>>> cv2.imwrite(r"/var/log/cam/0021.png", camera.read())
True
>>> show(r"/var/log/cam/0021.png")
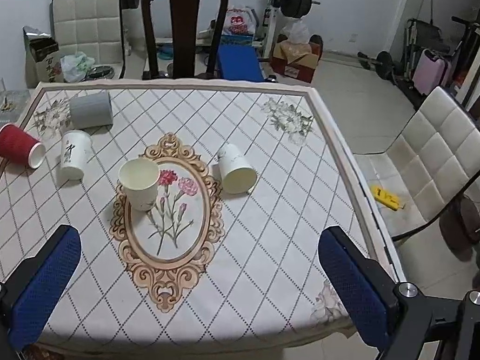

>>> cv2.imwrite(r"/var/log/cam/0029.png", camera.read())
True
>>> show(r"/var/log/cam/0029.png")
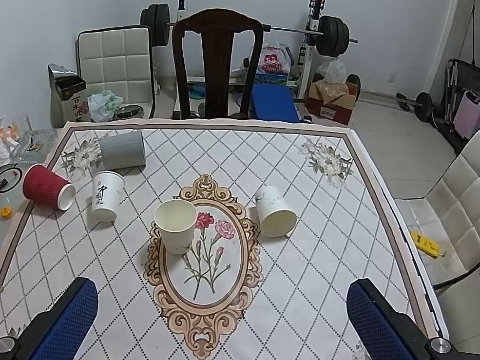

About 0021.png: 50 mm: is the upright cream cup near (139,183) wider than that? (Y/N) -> Y.
